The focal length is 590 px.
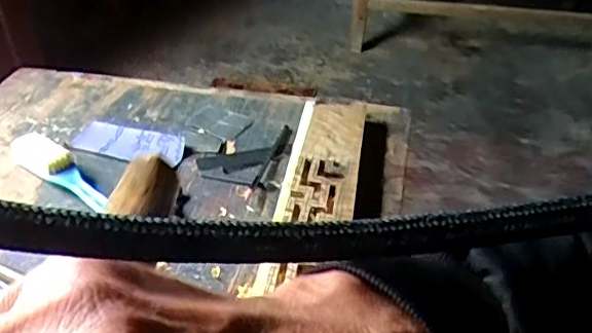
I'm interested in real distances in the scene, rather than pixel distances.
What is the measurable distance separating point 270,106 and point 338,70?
1094mm

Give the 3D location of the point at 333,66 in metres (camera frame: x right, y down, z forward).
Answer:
(0.122, -0.325, 1.923)

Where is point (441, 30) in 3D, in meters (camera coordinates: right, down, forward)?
(0.506, -0.474, 2.067)

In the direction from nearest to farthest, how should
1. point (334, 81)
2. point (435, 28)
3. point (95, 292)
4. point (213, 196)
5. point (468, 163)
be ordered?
1. point (95, 292)
2. point (213, 196)
3. point (468, 163)
4. point (334, 81)
5. point (435, 28)

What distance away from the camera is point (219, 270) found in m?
0.586

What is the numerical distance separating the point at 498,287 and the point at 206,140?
0.576 meters

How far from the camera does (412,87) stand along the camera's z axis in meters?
1.839

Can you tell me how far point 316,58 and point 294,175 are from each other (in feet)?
4.418

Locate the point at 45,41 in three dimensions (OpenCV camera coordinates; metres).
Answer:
(-0.724, -0.361, 1.718)

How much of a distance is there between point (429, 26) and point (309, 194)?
1.585 m

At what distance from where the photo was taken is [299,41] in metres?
1.993

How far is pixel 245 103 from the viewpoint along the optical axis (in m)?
0.837

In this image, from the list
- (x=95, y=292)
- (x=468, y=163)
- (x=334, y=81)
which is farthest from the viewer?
(x=334, y=81)

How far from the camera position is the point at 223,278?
58.1cm

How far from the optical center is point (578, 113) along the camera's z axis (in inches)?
73.22

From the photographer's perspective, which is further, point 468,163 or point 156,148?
point 468,163

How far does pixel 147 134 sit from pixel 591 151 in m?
1.398

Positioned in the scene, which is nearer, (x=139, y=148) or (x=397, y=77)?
(x=139, y=148)

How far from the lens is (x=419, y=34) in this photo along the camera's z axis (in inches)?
81.90

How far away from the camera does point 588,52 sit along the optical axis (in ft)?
7.419

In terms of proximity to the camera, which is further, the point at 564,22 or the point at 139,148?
the point at 564,22

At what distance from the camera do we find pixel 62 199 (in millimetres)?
678

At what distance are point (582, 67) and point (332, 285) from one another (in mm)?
2238
